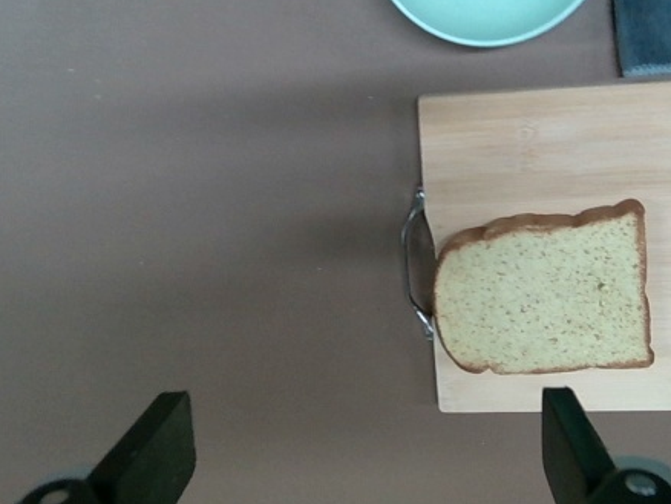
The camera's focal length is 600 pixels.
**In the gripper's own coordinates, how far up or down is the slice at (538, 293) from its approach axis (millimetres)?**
41 mm down.

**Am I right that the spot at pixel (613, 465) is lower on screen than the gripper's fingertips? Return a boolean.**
True.

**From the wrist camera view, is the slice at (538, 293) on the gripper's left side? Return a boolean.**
False

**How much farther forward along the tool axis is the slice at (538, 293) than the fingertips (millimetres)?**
Approx. 227 mm.

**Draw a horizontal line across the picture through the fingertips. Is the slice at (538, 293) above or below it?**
Above.

